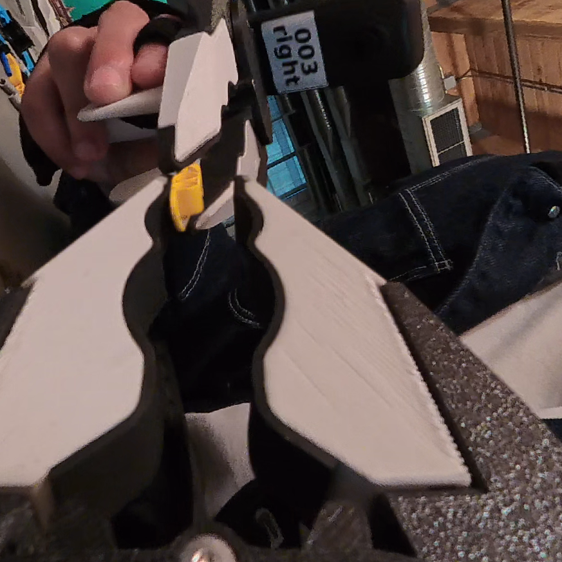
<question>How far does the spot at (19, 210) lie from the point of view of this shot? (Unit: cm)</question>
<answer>29.5 centimeters.</answer>
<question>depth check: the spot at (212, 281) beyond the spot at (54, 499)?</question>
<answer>Yes.</answer>
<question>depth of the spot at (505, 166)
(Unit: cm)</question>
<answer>41.3 centimeters.</answer>
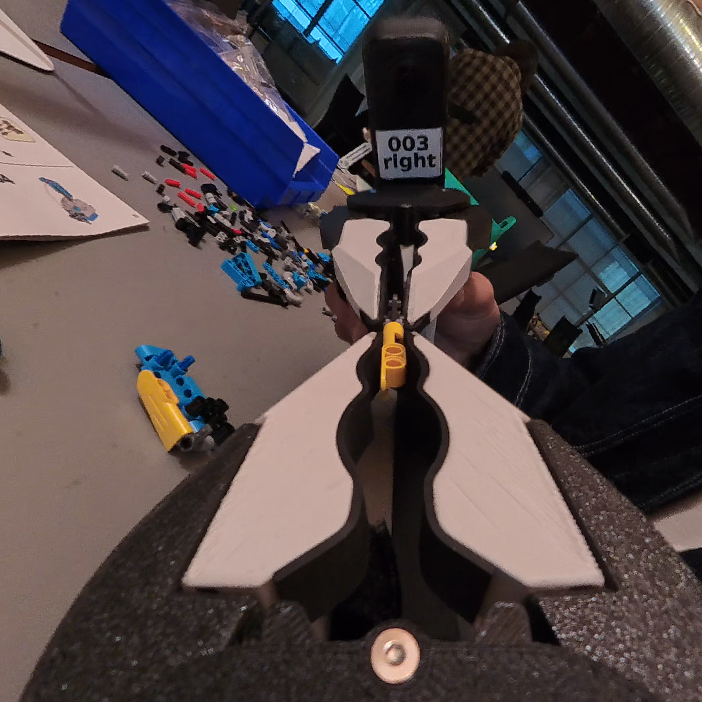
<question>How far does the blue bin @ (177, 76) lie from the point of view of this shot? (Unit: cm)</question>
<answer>51.9 centimeters.</answer>
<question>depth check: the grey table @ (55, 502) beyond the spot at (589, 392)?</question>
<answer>No.</answer>
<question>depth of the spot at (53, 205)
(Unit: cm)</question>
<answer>28.4 centimeters.</answer>
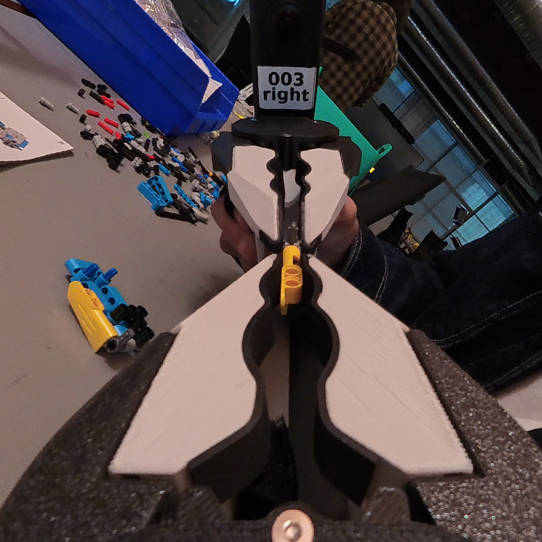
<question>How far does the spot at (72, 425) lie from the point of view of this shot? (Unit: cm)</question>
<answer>7.2 centimeters.</answer>
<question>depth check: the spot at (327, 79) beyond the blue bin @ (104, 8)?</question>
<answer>Yes.</answer>
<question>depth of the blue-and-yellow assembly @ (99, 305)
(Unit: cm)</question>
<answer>20.5 centimeters.</answer>
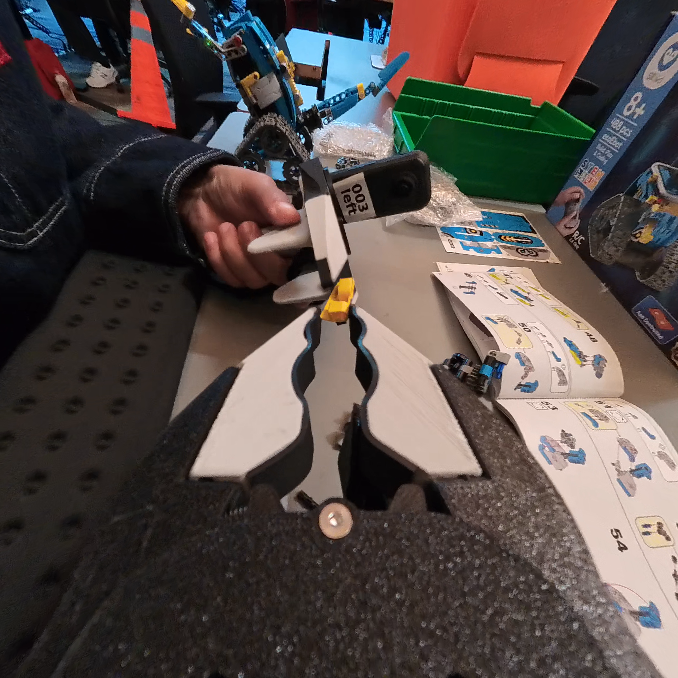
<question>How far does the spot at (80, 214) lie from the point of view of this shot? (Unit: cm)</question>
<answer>25.0 centimeters.</answer>
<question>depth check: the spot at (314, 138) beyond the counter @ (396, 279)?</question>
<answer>Yes.</answer>
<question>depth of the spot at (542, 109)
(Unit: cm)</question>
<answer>54.5 centimeters.</answer>
